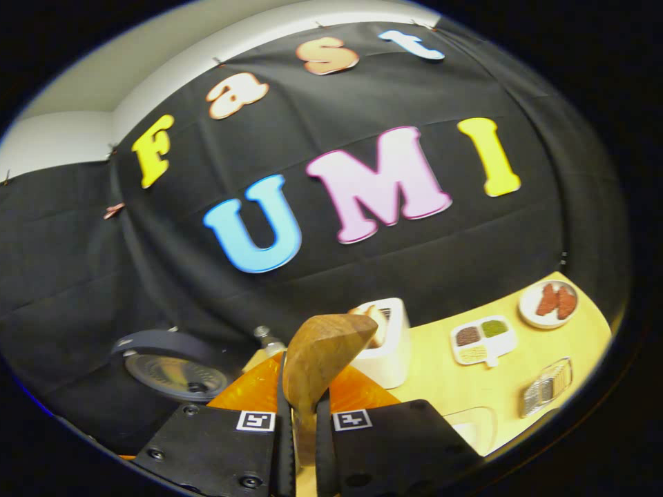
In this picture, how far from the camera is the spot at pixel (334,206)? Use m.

about 0.650 metres

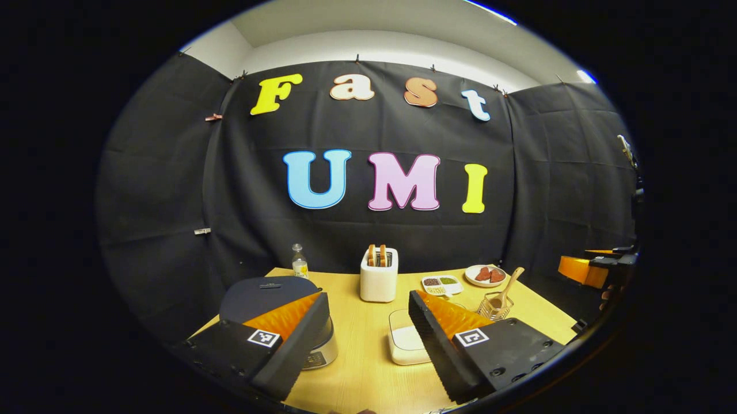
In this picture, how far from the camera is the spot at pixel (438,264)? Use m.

about 0.850 metres

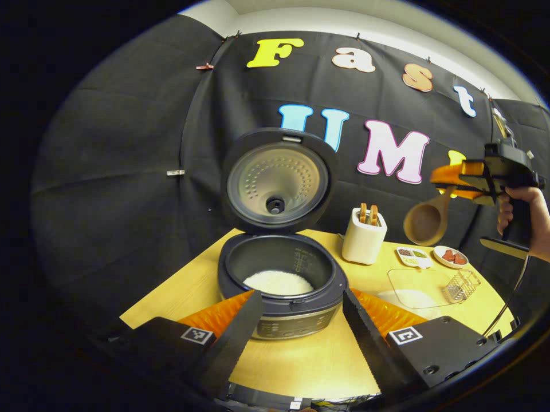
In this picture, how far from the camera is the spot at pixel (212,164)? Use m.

about 0.879 metres

